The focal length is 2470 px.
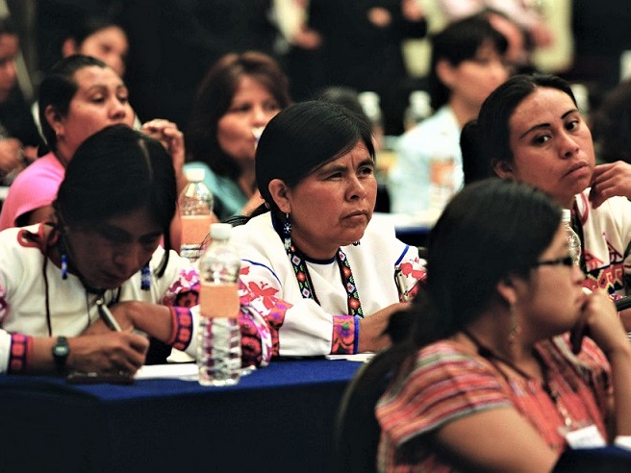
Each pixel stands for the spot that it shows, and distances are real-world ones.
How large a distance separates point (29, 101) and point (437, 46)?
2625mm

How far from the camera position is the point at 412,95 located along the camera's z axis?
17.8 m

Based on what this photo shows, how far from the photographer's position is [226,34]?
16189 mm

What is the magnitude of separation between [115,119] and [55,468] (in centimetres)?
407

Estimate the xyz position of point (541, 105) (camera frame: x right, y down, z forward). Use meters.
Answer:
(0.60, -0.35, 6.56)

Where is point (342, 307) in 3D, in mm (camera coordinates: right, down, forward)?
(67, 172, 6012)

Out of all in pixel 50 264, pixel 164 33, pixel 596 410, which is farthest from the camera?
pixel 164 33

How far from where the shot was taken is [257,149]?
6.12 meters

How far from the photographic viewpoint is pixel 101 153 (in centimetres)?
505

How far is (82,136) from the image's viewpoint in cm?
829

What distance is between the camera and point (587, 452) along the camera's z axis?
139 inches

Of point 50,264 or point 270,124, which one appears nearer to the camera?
point 50,264

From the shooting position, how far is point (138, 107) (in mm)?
13831

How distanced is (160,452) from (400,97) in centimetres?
1365

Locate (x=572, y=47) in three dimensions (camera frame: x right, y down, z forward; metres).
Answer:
(2.27, -1.67, 21.84)

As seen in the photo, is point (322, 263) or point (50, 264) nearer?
point (50, 264)

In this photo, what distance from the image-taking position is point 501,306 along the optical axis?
3.88 m

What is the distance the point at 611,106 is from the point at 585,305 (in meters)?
5.92

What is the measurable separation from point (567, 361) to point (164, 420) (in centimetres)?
76

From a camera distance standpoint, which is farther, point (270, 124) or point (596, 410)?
point (270, 124)

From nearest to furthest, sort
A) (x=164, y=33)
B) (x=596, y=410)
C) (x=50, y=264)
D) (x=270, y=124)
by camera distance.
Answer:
(x=596, y=410), (x=50, y=264), (x=270, y=124), (x=164, y=33)

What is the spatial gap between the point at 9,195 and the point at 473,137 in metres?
1.72

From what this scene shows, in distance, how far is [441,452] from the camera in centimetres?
360
